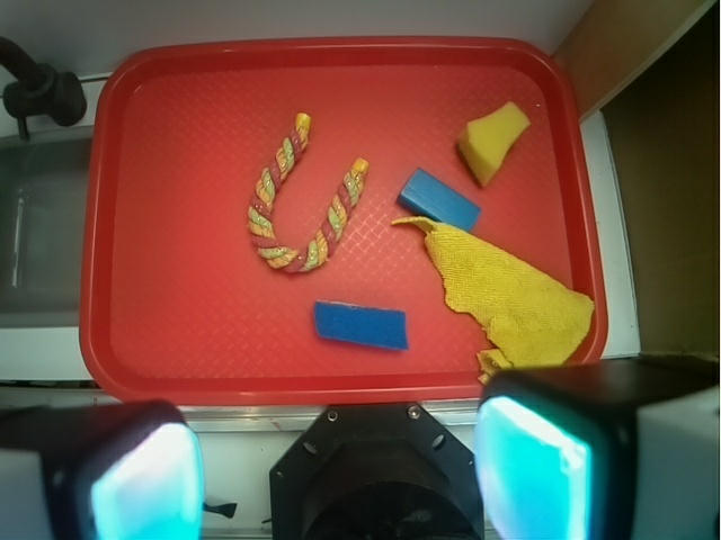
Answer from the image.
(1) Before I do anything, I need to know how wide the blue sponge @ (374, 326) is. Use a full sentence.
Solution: The blue sponge @ (374, 326) measures 26 mm across.
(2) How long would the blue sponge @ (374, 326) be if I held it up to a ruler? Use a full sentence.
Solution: Measured along its longest side, the blue sponge @ (374, 326) is about 66 mm.
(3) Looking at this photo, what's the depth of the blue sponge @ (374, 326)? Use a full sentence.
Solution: The blue sponge @ (374, 326) is at a depth of 272 mm.
